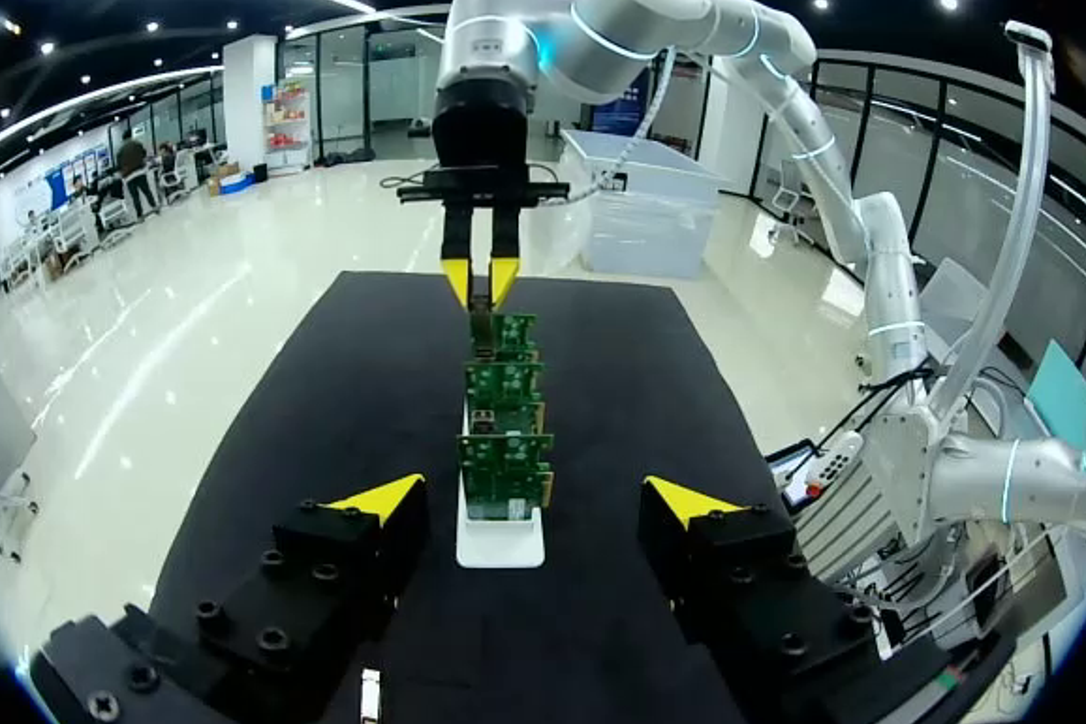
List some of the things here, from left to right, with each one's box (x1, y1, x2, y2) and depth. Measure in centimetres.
- green circuit board: [458, 314, 552, 521]; 26.6 cm
- white storage box: [558, 130, 721, 278]; 235.3 cm
- office chair: [768, 160, 814, 244]; 409.8 cm

